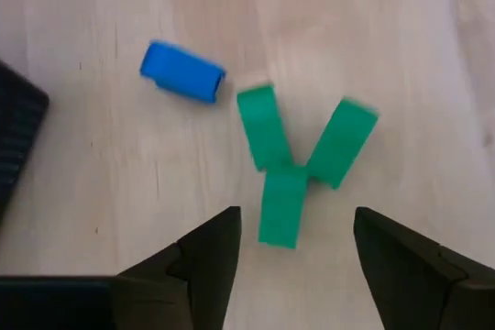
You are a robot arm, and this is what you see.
Teleop here, how wide is the small blue block near <184, 73> so I can set the jaws? Reply in plain English.
Around 0.8 in, I'd say.
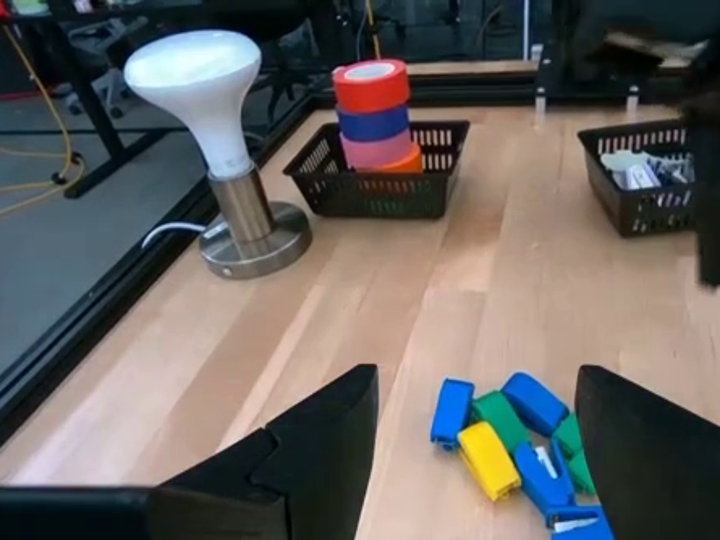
Teleop here, how wide is the tape near <369, 81> so I can set the jaws? Reply in plain English.
Around 2.3 in, I'd say.
